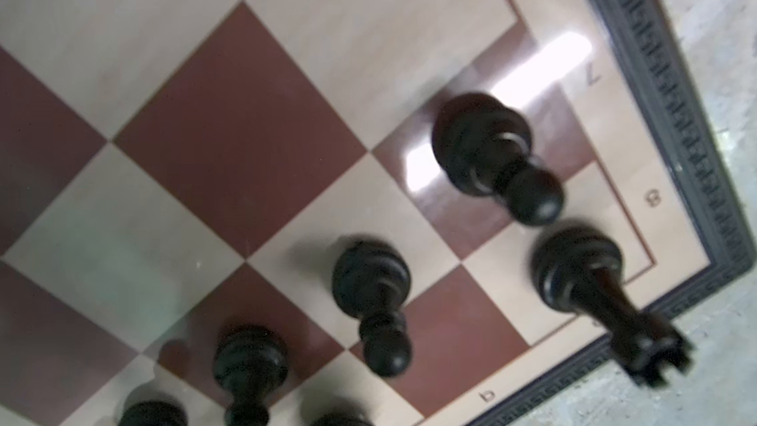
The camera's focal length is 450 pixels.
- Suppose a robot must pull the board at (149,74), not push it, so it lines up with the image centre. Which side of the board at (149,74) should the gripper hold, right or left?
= right
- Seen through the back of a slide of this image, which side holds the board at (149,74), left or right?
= right
